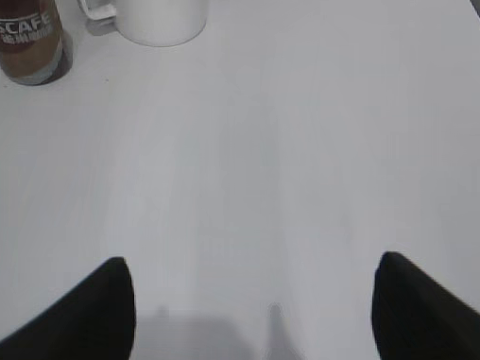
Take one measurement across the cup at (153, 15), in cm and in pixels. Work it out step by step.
Real size: about 10.6 cm
Opposite edges: (86, 15), (206, 15)
Size in pixels = 206 - 86 = 120 px
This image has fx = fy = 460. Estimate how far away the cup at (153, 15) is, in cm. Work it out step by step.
Distance = focal length * real size / size in pixels = 460 * 10.6 / 120 = 40.6 cm
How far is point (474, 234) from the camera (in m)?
0.334
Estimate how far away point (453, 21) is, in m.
0.485
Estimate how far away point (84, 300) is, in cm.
9.4
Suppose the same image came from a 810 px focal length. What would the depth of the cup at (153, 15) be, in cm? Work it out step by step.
Distance = focal length * real size / size in pixels = 810 * 10.6 / 120 = 71.5 cm
